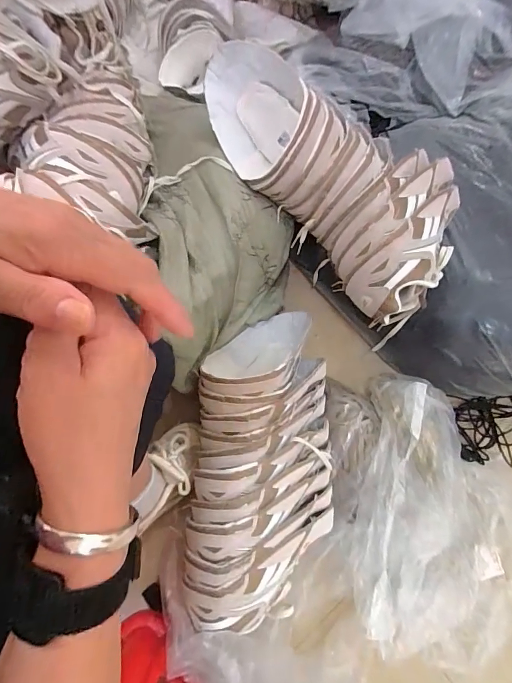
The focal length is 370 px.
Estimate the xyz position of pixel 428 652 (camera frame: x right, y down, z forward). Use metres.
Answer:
(0.259, 0.465, 0.554)

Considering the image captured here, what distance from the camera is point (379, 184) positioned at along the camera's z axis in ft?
1.76

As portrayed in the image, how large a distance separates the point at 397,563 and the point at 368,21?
45.08 inches

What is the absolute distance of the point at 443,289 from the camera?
1.966 feet

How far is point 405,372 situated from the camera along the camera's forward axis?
672 millimetres

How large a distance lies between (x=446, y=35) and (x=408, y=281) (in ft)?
2.31

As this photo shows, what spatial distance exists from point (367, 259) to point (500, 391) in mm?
317

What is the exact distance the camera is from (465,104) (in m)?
0.79

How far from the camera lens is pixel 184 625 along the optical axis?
50.3cm

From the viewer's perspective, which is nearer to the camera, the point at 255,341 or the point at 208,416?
the point at 208,416

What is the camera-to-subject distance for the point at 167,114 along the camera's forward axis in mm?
691

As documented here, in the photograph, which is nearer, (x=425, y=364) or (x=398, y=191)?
(x=398, y=191)

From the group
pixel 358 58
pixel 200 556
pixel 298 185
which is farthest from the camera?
pixel 358 58

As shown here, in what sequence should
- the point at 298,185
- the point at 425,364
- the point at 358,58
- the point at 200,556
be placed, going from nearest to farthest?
the point at 200,556 → the point at 298,185 → the point at 425,364 → the point at 358,58

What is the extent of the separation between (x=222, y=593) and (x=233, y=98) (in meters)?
0.73

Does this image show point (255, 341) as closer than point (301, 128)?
No

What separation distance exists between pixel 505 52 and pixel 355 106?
12.59 inches

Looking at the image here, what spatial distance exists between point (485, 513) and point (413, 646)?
242 millimetres

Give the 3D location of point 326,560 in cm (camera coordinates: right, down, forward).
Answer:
(11.1, 34.2, 57.8)

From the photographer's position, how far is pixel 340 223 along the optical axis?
0.57 meters

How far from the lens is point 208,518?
0.51 m

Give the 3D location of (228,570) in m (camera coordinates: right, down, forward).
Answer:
(-0.035, 0.297, 0.480)

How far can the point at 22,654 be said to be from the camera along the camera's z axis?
17.4cm
